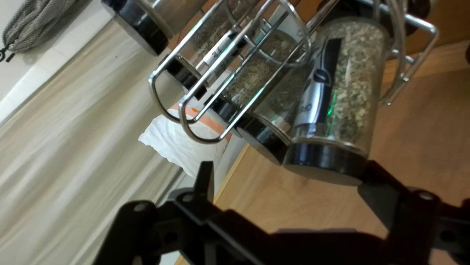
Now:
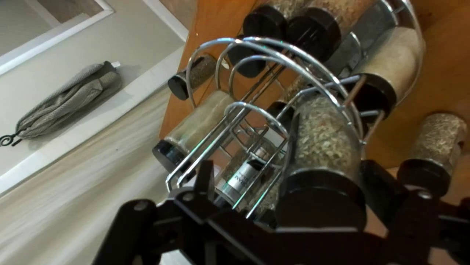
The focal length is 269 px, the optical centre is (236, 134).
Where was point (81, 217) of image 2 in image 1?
[97, 127]
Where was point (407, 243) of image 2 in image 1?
on the gripper
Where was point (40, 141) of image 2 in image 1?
[34, 53]
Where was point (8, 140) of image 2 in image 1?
[0, 55]
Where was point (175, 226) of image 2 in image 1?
on the gripper
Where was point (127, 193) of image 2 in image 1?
[137, 101]
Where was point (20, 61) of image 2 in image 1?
out of view
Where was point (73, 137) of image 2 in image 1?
[67, 47]
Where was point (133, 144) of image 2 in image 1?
[132, 50]
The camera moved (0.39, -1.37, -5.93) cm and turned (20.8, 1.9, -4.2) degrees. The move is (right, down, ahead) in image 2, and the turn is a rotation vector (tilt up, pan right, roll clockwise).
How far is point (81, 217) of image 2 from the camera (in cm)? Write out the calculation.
Same point in image 1: (97, 127)
Lens distortion: small
With the camera's turn undone = (97, 127) rotated by (-20.8, -1.9, 4.2) degrees = (75, 217)
Disparity in x = 75 - 81 = -6 px, too small to triangulate
Estimated depth ≈ 145.2 cm
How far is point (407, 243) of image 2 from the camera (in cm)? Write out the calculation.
Same point in image 1: it moves with the camera, so can't triangulate
Estimated depth ≈ 8.1 cm
